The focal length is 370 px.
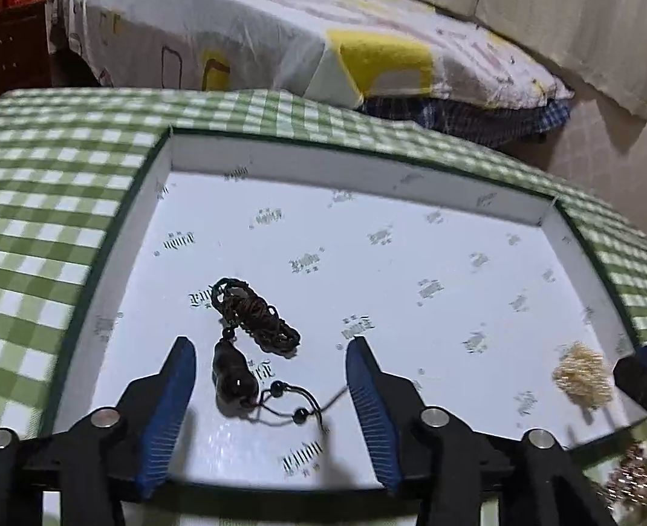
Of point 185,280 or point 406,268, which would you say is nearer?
point 185,280

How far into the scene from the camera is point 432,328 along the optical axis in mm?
200

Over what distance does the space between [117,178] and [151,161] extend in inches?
1.98

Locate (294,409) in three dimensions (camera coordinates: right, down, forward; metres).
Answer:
(-0.011, 0.062, 0.150)

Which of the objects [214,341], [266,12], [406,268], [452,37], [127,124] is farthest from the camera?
[452,37]

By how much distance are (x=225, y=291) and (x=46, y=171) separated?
0.182 metres

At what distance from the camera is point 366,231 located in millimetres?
243

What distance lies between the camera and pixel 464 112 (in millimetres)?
690

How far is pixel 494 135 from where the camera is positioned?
0.920m

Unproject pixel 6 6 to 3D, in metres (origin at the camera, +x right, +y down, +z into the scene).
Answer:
(-1.457, -1.247, 0.954)

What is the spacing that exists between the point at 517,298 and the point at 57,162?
1.160 ft

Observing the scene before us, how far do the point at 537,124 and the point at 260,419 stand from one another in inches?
56.45

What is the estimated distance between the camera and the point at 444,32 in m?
0.844

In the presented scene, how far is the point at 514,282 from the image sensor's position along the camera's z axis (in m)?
0.247

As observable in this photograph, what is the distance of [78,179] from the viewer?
8.59 inches

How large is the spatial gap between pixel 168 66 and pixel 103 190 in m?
0.577

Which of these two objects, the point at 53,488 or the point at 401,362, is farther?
the point at 401,362

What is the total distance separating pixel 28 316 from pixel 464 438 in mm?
192

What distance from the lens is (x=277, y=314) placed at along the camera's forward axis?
0.566ft

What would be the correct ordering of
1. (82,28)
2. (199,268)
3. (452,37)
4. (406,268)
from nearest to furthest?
(199,268) → (406,268) → (452,37) → (82,28)

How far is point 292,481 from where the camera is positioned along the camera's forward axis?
0.422ft

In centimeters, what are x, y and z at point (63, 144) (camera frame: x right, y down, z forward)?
(-20.9, -9.8, 23.9)

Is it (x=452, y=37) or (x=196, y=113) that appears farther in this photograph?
(x=452, y=37)
